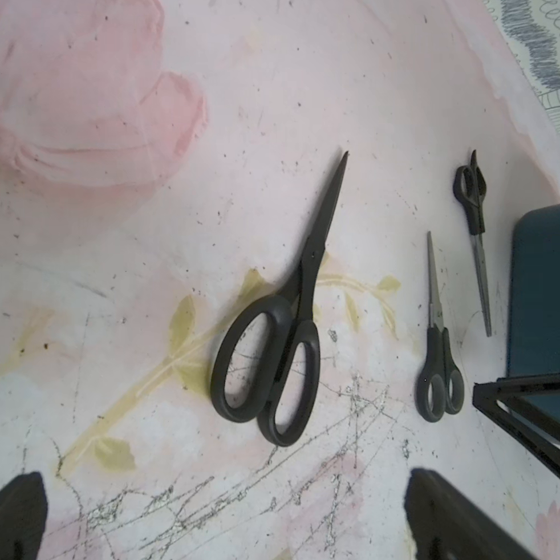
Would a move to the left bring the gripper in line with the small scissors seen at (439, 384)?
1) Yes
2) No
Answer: 2
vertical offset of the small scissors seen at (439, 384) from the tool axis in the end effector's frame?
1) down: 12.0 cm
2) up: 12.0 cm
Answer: 1
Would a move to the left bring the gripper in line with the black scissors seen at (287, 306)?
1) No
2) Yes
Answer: 1
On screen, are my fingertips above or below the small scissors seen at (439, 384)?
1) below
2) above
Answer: 1
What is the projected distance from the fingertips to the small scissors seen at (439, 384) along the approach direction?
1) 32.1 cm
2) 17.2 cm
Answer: 2
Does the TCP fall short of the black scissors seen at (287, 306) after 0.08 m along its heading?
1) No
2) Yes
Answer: 2
